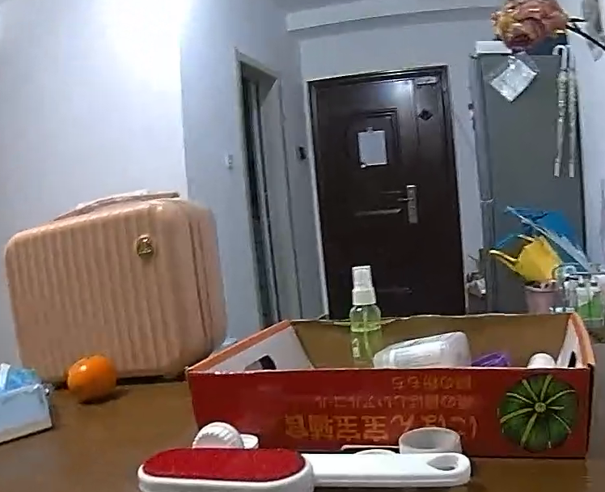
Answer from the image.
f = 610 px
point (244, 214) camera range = 3.870m.
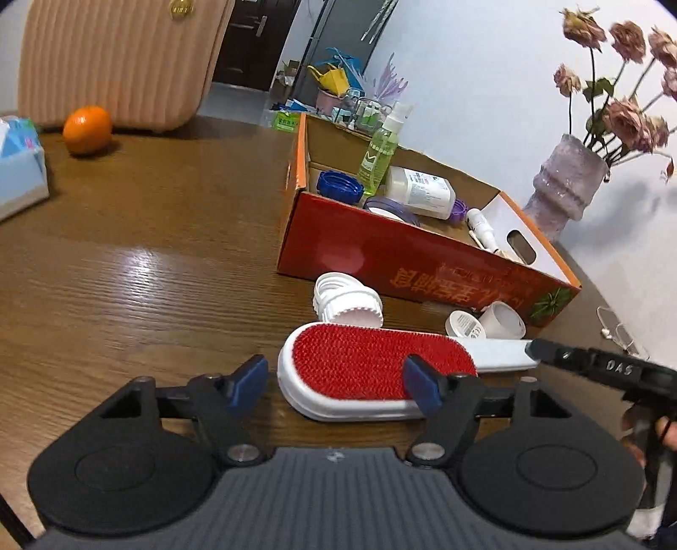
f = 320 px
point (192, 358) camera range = 0.162m.
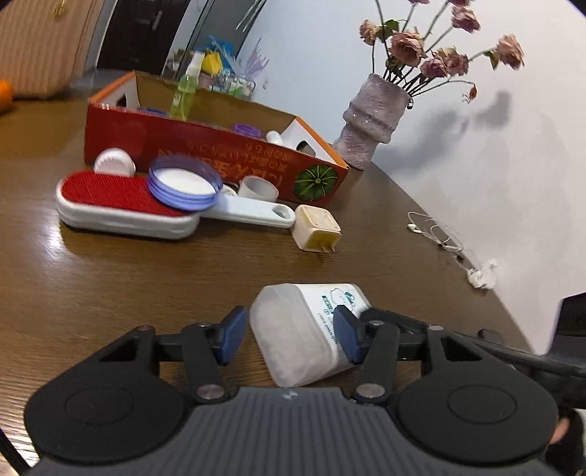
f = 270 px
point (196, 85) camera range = 0.374m.
